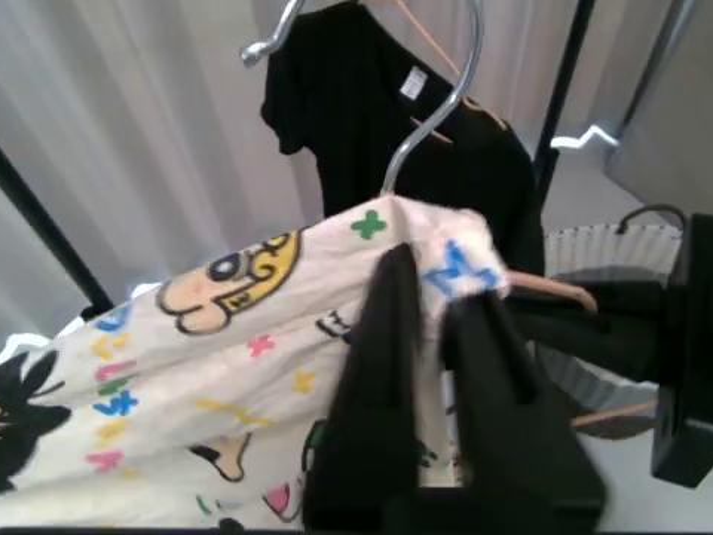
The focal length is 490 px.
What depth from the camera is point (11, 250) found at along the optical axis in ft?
3.56

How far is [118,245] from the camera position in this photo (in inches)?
47.21

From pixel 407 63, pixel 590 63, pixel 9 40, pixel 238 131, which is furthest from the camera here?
pixel 590 63

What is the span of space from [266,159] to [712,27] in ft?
4.44

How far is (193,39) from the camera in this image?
91.3 cm

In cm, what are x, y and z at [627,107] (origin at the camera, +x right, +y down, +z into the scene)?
(95.6, -56.4, 164.0)

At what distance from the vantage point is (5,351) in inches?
51.03

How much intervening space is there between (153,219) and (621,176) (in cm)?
162.1

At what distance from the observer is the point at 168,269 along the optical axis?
4.356 feet

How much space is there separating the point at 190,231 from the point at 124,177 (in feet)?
0.77

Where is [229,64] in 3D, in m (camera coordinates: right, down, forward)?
(-0.252, -0.404, 0.973)

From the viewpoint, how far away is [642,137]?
1652 mm

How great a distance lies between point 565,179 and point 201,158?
1293 millimetres

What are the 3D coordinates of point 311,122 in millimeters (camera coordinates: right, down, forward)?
(-61, -199, 668)

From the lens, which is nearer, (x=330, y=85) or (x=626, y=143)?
(x=330, y=85)

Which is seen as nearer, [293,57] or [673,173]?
[293,57]

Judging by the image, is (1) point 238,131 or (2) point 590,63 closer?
(1) point 238,131

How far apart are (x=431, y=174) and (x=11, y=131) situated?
78.1 centimetres

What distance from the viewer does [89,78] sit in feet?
2.92

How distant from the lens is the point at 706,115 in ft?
4.72

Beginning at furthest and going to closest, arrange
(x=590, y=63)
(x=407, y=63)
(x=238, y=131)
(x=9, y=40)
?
(x=590, y=63), (x=238, y=131), (x=9, y=40), (x=407, y=63)

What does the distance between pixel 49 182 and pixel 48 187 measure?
1.6 centimetres

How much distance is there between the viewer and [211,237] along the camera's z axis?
130.4cm
